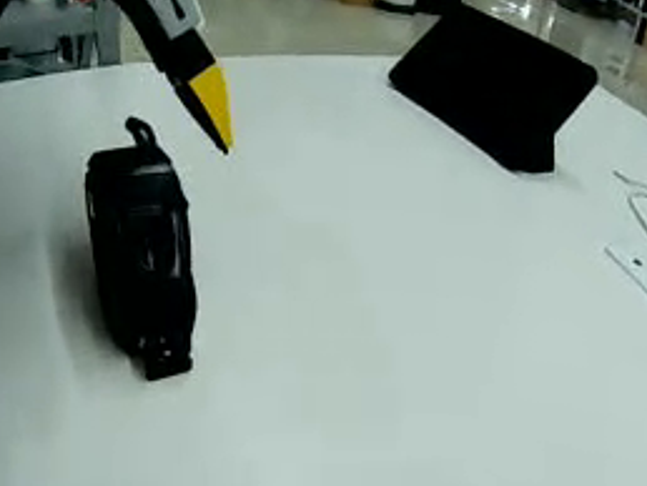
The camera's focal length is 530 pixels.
Measure the straight-line distance from the tape measure at <139, 256> to the point at <440, 269>. -> 21.2 centimetres
What's the distance between the point at <91, 369> and the point at <630, 301>? -> 40.1 centimetres
Estimate the camera's range to the tape measure at <139, 256>. -> 22.6 centimetres
Tell me: the point at <352, 209> or the point at <570, 111>, which is nearer the camera? -> the point at <352, 209>
Could you work out the distance between the point at <480, 422> and the point at <570, 111>? -> 36.9 centimetres
